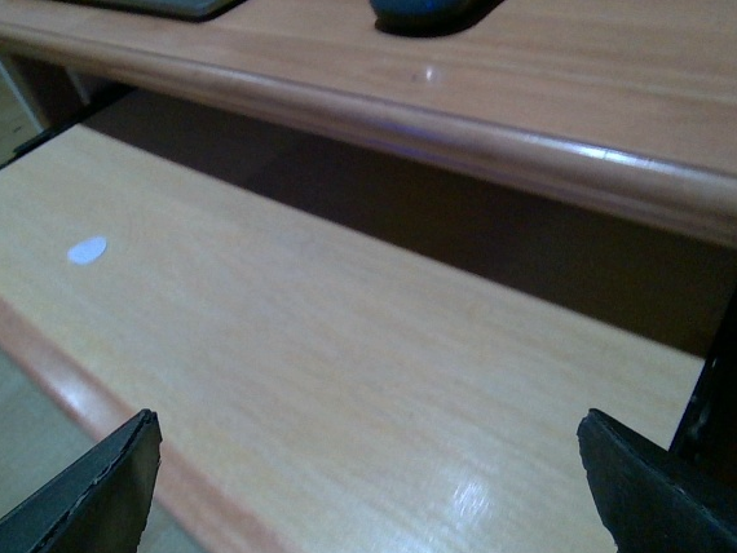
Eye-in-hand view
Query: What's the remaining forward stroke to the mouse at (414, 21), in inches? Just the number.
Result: 8.9
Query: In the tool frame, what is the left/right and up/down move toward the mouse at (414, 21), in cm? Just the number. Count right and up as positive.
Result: (+3.8, +6.9)
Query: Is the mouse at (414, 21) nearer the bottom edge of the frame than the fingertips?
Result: no
